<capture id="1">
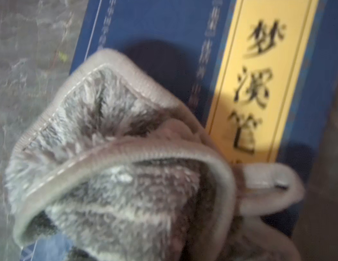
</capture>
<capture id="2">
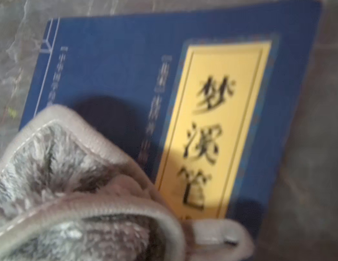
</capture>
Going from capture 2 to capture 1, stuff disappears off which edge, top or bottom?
Top.

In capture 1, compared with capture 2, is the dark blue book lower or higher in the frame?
Higher.

